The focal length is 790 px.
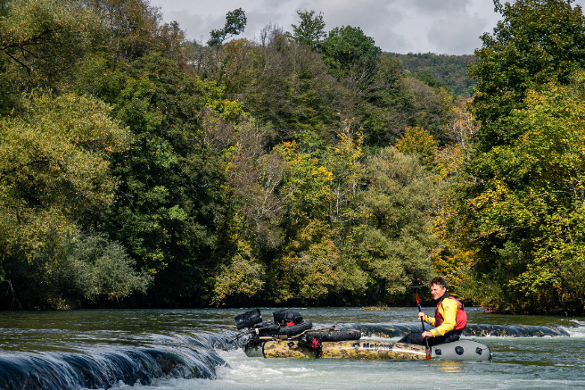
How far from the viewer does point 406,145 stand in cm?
6346

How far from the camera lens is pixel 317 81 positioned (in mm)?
65915

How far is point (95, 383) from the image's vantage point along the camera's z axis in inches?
431

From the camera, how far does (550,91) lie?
3122 cm

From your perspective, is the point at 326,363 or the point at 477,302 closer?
the point at 326,363

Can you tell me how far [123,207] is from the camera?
35269mm

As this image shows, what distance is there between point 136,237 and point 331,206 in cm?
1909

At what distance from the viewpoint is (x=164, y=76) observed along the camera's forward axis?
39158mm

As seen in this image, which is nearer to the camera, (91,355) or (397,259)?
(91,355)

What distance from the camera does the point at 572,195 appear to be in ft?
98.1

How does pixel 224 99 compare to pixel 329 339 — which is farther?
pixel 224 99

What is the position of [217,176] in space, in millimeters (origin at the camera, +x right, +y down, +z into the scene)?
(-3900, -963, 40812)

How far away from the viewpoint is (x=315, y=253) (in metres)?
48.4

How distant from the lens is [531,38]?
115ft

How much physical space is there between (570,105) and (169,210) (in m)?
17.8

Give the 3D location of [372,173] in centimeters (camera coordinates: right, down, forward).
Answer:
(527, -141, 5326)

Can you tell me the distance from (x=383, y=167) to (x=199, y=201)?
17.3 meters

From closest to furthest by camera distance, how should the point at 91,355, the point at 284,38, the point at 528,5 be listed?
1. the point at 91,355
2. the point at 528,5
3. the point at 284,38

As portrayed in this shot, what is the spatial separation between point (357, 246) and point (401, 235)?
3191 millimetres

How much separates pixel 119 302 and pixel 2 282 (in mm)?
7815

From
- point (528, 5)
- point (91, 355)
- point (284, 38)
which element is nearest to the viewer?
point (91, 355)

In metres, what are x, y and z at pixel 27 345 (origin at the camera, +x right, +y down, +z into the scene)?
(-4.36, 2.48, 12.73)

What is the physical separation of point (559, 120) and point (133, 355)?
2152 centimetres
